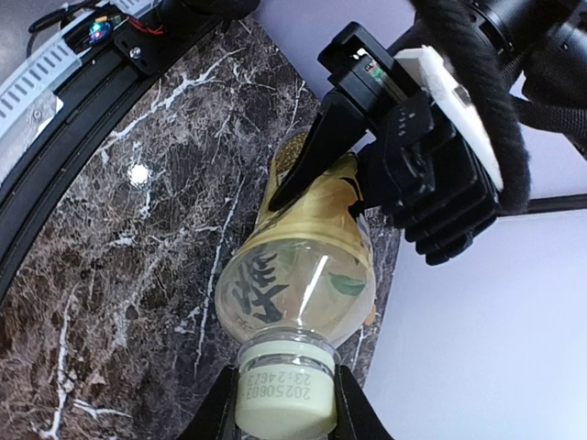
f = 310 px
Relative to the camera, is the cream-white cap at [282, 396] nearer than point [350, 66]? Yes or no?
Yes
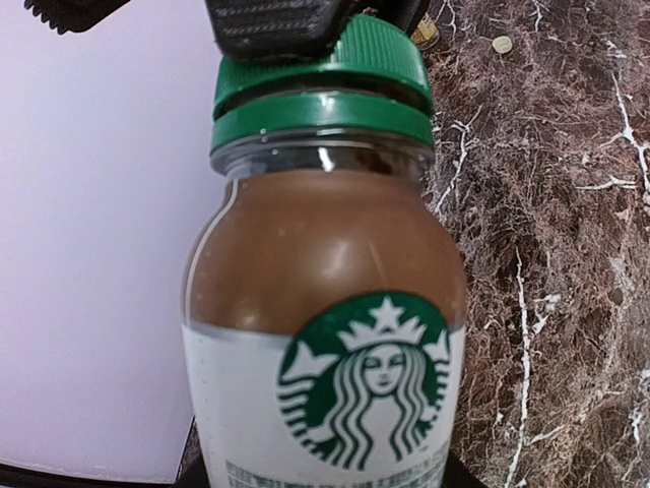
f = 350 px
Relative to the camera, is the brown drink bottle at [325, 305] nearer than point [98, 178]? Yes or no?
Yes
